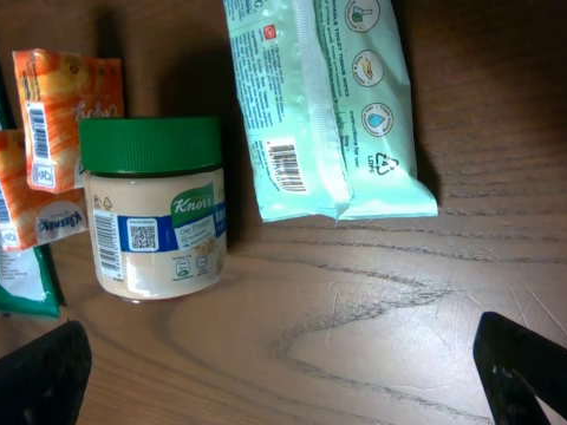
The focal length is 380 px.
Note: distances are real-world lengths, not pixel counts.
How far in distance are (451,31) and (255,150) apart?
94mm

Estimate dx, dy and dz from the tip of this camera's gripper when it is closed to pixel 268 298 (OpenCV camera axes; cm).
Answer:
(-0.6, 1.5, 12.4)

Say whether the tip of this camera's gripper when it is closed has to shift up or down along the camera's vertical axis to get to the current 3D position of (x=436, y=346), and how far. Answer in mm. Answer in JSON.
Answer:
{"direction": "down", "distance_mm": 28}

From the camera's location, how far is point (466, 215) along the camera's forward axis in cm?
16.2

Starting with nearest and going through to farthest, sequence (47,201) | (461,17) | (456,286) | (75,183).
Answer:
(461,17), (456,286), (75,183), (47,201)

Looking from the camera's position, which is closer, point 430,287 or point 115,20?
point 430,287

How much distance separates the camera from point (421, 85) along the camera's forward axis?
15.8 centimetres

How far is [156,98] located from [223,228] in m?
0.092

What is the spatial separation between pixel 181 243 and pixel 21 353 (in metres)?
0.098

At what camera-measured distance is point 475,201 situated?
0.159 metres

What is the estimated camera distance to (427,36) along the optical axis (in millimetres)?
152

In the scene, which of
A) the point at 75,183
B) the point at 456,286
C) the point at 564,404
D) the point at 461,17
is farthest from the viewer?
the point at 75,183

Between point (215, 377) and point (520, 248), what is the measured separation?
7.78 inches

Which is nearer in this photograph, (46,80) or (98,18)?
(46,80)

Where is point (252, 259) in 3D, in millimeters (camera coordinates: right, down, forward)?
(-18, 27, 218)

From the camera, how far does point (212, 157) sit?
177 millimetres

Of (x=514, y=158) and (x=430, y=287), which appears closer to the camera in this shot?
(x=514, y=158)

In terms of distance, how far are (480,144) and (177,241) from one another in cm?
13.2

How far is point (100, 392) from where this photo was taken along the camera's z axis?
12.91 inches

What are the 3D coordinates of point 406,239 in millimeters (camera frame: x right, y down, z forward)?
(56, 12, 175)

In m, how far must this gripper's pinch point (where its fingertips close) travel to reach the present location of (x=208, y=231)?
0.095

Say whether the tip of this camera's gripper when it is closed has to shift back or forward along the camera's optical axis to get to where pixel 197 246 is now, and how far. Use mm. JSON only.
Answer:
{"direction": "forward", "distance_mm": 81}

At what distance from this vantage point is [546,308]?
0.512 feet

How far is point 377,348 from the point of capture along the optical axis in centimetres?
19.6

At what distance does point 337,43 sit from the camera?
14.2cm

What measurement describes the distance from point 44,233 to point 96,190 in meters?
0.113

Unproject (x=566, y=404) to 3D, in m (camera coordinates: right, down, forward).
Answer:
(0.049, 0.033, 0.067)
